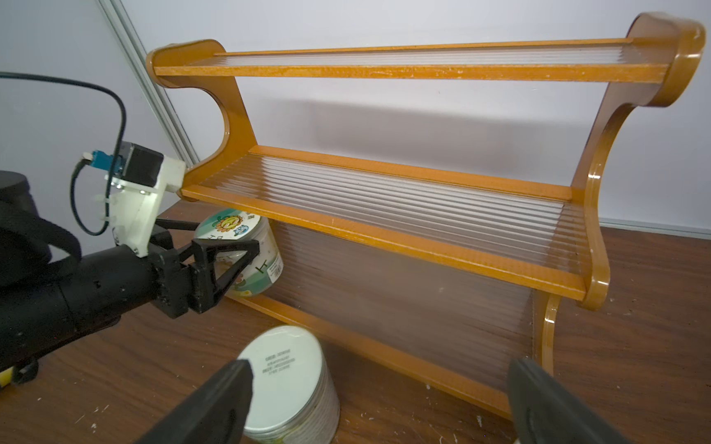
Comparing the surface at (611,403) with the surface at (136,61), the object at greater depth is the surface at (136,61).
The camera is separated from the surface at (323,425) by 26.2cm.
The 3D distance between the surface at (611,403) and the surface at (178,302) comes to 45.6cm.
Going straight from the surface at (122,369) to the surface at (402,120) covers 55.1cm.
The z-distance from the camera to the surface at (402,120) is 50.9cm.
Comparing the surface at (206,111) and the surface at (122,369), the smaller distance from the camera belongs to the surface at (122,369).
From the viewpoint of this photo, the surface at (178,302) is 28.3cm away.
